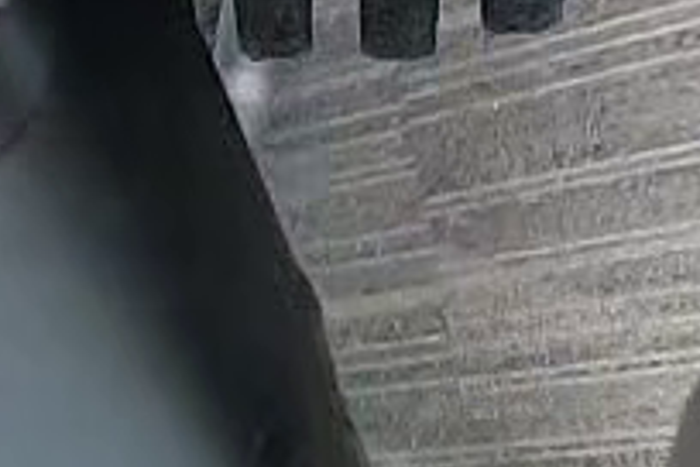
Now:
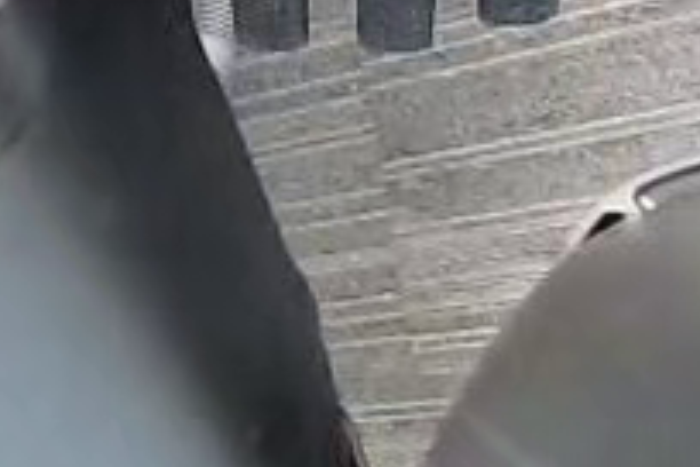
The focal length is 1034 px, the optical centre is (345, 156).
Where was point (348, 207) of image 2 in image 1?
[390, 245]
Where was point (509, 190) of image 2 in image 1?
[559, 224]
